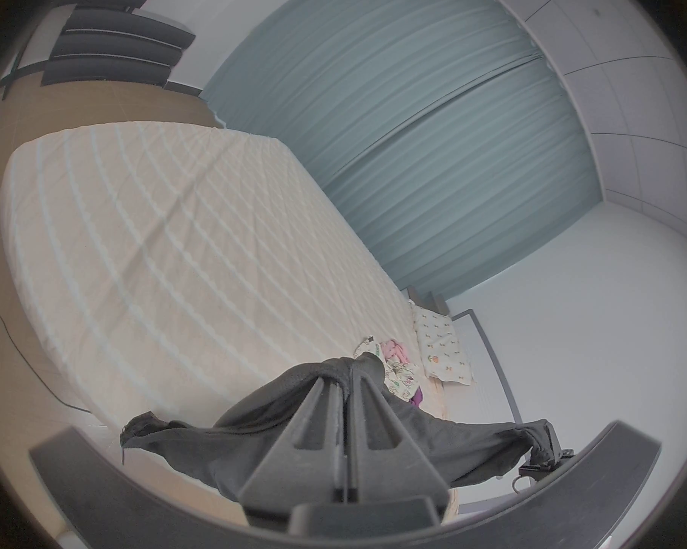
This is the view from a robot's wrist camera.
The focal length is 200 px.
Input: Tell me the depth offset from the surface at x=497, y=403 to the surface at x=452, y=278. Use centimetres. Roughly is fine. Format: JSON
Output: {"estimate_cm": 95}
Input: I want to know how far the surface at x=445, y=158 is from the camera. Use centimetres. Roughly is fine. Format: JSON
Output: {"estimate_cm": 132}
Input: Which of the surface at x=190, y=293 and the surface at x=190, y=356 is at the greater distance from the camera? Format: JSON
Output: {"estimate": "surface at x=190, y=293"}
